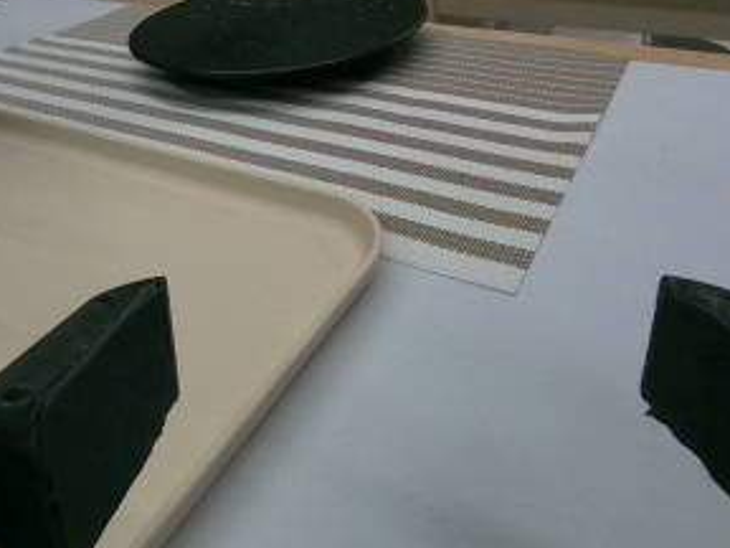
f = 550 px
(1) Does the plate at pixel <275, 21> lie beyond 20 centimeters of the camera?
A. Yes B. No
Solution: A
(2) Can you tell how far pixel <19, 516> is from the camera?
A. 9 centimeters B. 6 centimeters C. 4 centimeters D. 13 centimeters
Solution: B
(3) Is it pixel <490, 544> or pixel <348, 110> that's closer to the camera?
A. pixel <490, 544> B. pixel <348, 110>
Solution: A
